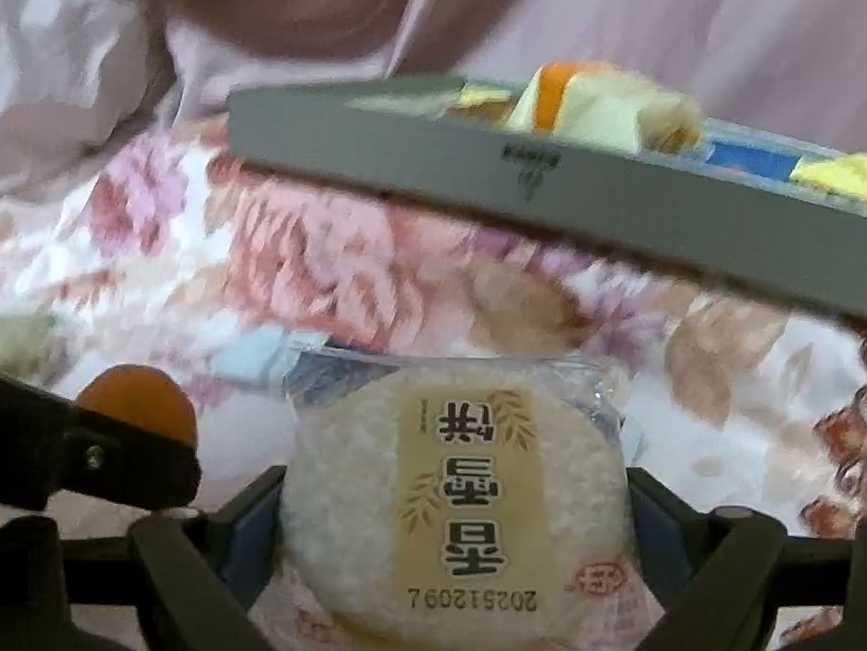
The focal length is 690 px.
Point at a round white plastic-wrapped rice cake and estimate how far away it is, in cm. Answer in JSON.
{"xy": [341, 481], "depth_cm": 12.3}
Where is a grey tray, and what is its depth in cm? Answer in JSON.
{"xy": [794, 244], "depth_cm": 21.3}
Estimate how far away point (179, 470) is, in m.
0.13
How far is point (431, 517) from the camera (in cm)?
11.7
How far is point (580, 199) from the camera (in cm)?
25.1
